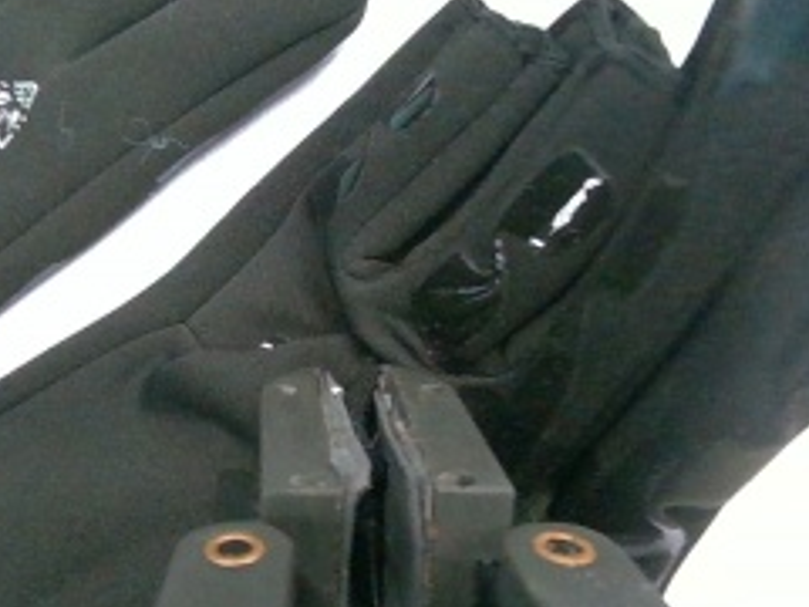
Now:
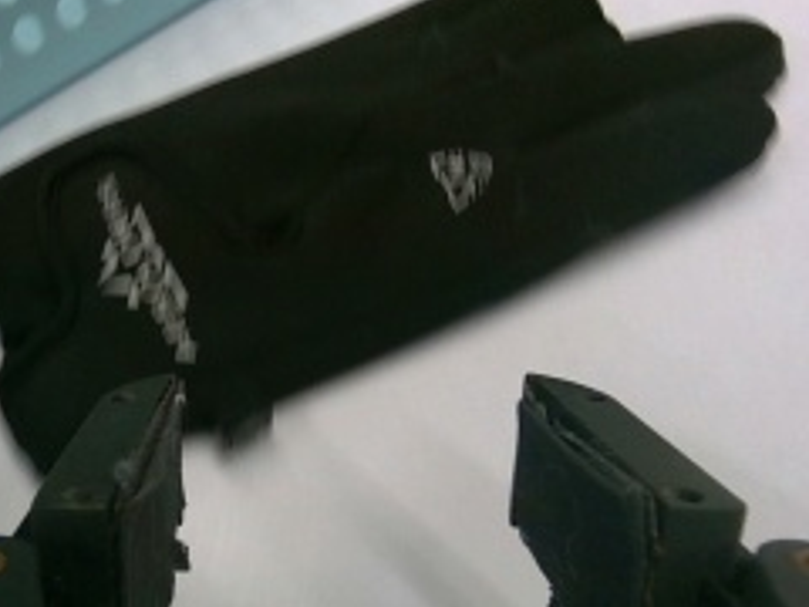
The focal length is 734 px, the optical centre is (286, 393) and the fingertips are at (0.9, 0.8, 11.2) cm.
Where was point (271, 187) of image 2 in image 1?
out of view
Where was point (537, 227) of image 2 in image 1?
[94, 155]
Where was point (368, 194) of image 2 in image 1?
out of view
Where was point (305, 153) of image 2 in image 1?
out of view
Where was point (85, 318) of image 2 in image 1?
out of view
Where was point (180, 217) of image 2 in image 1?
out of view
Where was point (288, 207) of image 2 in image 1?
out of view
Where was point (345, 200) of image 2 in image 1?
out of view
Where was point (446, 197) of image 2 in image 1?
out of view
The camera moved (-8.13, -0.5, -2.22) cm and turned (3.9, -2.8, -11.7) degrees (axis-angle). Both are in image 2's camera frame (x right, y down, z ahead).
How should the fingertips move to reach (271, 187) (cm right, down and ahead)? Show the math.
In image 1: out of view, so can't triangulate
Depth ~ 18.0 cm
Right of the camera = (x - centre x) * depth / focal length = (271 - 286) * 18.0 / 734 = -0.4 cm
Down from the camera = (y - centre y) * depth / focal length = (187 - 393) * 18.0 / 734 = -5.1 cm
Offset = (right, down, depth) - fingertips = (-0.4, -5.1, 18.0) - (0.9, 0.8, 11.2) = (-1.3, -5.9, 6.8) cm
Between the fingers? no
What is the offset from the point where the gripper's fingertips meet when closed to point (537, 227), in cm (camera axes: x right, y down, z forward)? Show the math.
In image 1: (94, 155)
Lens distortion: small
Without the rotation = (94, 155) rotated by (-3.9, 2.8, 11.7) degrees = (181, 182)
Parallax in x = 181 - 537 = -356 px
Pixels from centre = 181 - 286 = -105 px
Depth = (focal length * move right - pixels from centre * move ahead) / parallax = (734 * (-8.13) - (-105) * (-2.22)) / (-356) = (-5967.42 - 233.1) / (-356) = -6200.52 / (-356) = 17.4 cm
Right of the camera = (x - centre x) * depth / focal length = (537 - 286) * 17.4 / 734 = 6.0 cm
Down from the camera = (y - centre y) * depth / focal length = (227 - 393) * 17.4 / 734 = -3.9 cm
Offset = (right, down, depth) - fingertips = (6.0, -3.9, 17.4) - (0.9, 0.8, 11.2) = (5.1, -4.7, 6.2) cm
Between the fingers? no
